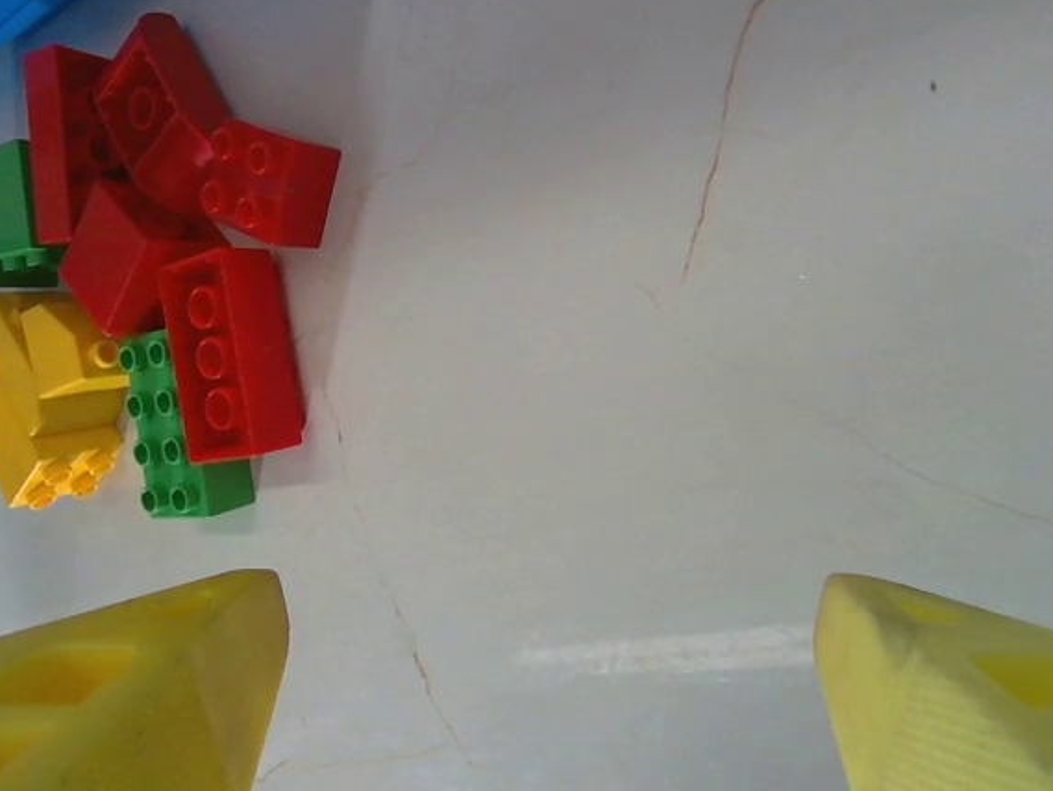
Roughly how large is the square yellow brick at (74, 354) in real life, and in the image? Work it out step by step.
Physical size: about 3.6 cm
Endpoints: (60, 294), (84, 391)
Size in the image = sqrt((84 - 60)^2 + (391 - 294)^2) = 100 px
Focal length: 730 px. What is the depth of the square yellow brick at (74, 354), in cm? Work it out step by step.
Depth = focal length * physical size / size in the image = 730 * 3.6 / 100 = 26.3 cm
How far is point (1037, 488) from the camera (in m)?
0.14
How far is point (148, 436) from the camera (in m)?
0.24
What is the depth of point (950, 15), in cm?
14.5
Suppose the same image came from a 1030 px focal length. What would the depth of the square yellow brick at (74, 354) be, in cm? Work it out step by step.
Depth = focal length * physical size / size in the image = 1030 * 3.6 / 100 = 37.1 cm
